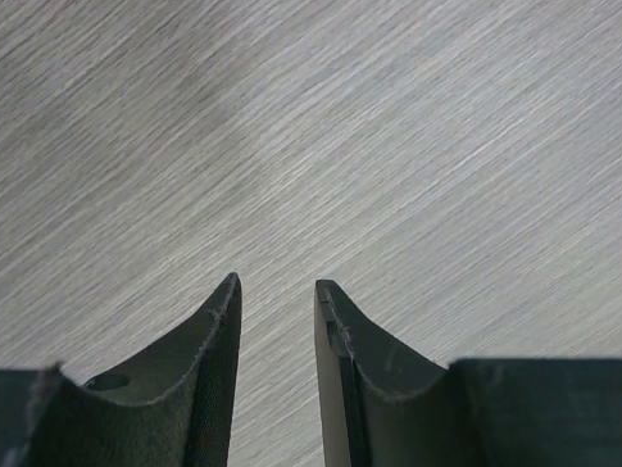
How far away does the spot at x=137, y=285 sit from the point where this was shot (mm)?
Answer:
About 239 mm.
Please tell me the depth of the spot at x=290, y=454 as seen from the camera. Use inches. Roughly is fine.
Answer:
About 12 in.
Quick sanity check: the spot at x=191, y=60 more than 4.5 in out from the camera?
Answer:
Yep.
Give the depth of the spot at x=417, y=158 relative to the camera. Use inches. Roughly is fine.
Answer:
About 9 in.
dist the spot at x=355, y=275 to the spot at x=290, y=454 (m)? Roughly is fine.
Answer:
About 0.13 m.
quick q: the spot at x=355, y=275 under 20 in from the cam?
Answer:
Yep.
